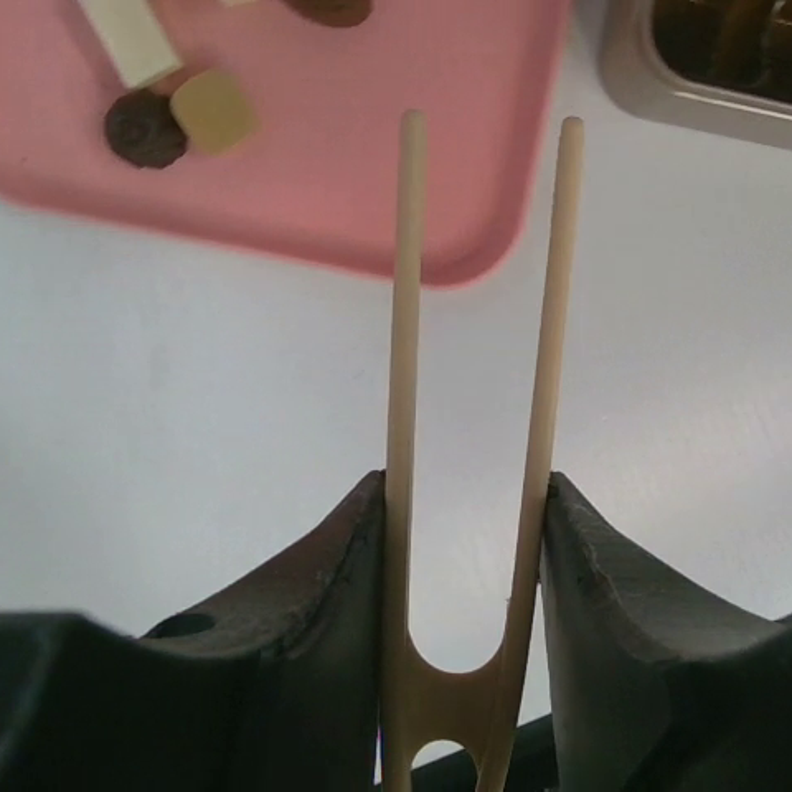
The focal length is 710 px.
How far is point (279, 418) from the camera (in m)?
0.306
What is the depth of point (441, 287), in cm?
28.2
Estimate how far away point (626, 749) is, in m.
0.061
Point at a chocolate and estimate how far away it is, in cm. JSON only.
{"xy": [147, 139], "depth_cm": 25.9}
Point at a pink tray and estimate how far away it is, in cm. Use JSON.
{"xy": [292, 198], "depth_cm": 28.2}
